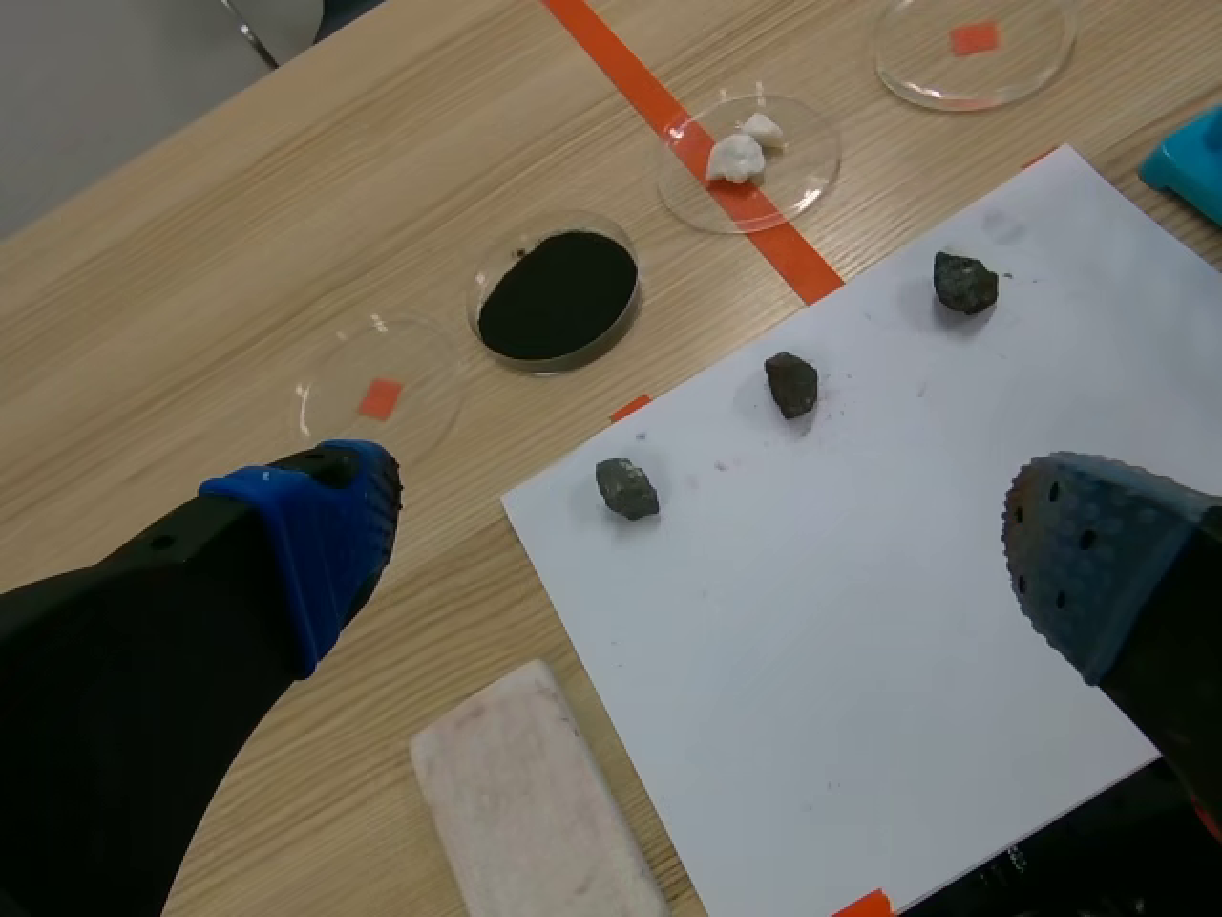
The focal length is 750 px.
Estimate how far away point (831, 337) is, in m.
0.33
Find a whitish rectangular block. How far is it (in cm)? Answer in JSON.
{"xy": [526, 805], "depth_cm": 27.3}
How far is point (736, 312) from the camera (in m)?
0.35
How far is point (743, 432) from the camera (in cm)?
32.1
